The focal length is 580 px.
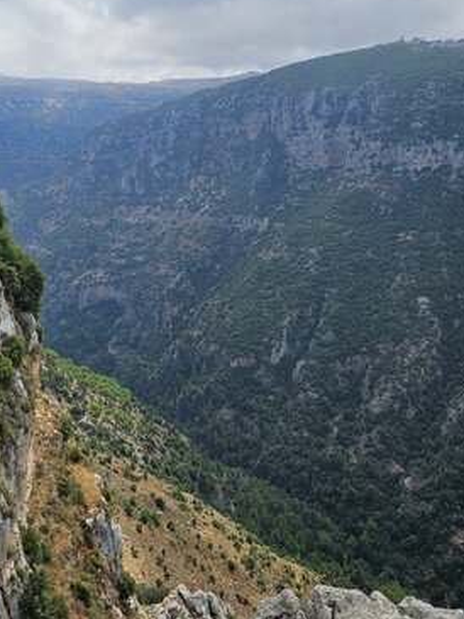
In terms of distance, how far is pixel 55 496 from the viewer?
110 feet

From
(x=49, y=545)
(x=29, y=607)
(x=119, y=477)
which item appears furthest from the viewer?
(x=119, y=477)

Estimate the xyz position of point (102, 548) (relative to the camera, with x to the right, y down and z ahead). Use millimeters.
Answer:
(-7254, 13193, 33097)

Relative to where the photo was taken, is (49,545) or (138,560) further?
(138,560)

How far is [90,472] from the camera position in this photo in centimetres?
4073

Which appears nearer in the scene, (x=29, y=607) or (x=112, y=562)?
(x=29, y=607)

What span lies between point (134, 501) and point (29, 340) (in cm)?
2706

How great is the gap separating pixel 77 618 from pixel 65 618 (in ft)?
4.35

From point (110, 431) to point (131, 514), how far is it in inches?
1060

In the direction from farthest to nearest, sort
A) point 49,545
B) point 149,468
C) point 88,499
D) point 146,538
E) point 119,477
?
point 149,468, point 119,477, point 146,538, point 88,499, point 49,545

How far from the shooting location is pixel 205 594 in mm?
45638

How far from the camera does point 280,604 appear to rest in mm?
24518

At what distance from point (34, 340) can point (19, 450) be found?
1164 cm

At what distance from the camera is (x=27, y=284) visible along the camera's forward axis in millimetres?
39999

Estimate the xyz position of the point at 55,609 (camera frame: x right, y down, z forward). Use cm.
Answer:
(-735, 1231, 2468)

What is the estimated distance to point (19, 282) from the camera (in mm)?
39040

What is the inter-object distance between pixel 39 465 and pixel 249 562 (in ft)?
104

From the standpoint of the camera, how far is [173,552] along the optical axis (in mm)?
54104

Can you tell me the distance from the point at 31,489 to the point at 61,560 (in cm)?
466

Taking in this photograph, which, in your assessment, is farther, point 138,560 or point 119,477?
point 119,477

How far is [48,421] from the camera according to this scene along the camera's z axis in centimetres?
4111

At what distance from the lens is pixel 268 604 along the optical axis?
80.5 ft

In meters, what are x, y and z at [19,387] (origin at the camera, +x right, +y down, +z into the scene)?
(-11.26, 4.07, 30.61)
